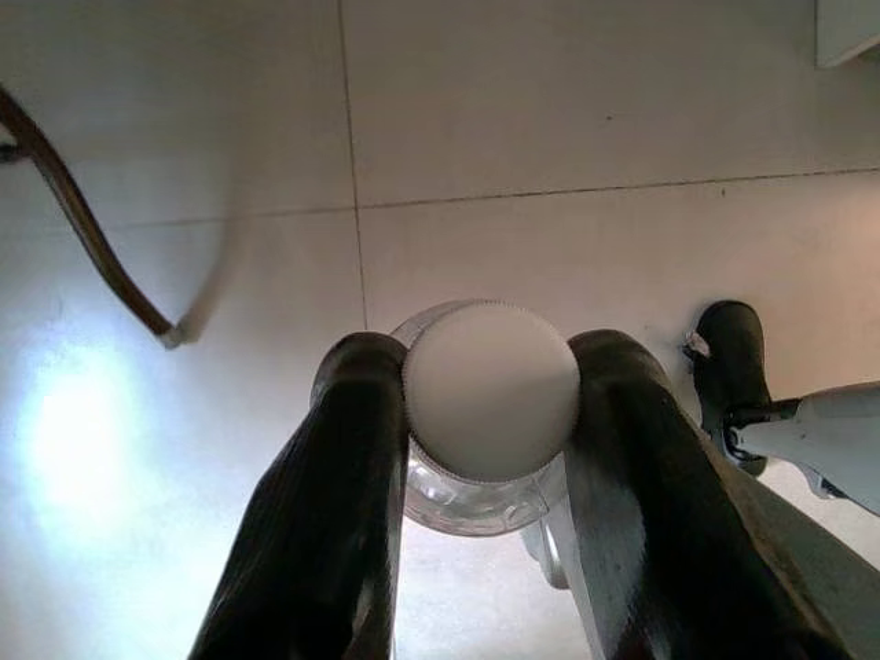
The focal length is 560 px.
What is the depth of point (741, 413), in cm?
51.8
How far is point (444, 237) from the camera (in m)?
0.604
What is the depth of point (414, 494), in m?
0.107
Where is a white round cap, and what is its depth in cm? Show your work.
Pixel: (490, 371)
Opposite edges: (491, 303), (491, 480)
Size in the image = 480 - 303 = 177 px
Actual size ≈ 2.7 cm
Distance = focal length × actual size / size in the image = 560 × 2.7 / 177 = 8.5 cm
